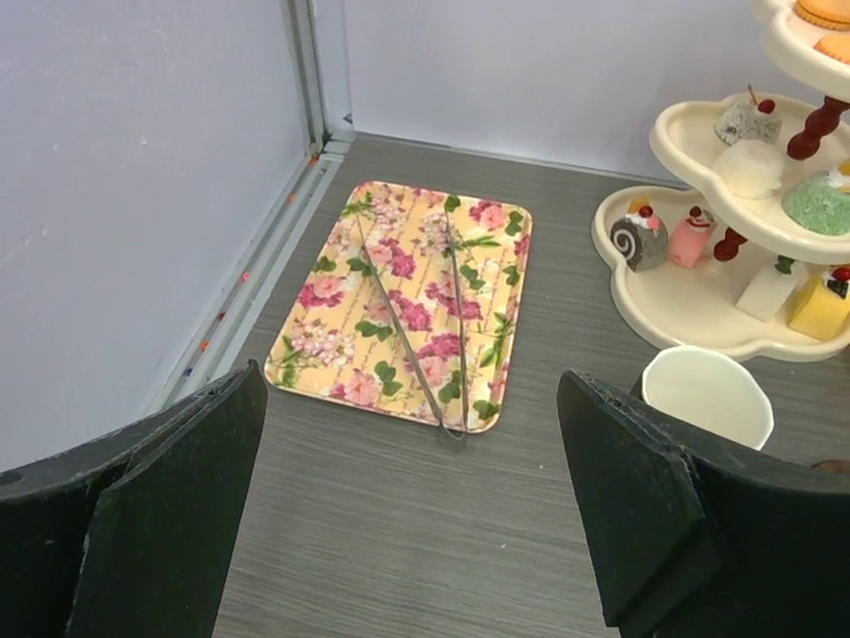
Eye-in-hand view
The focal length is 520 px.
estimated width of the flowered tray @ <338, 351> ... 21.7 cm
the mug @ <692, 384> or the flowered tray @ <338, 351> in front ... the mug
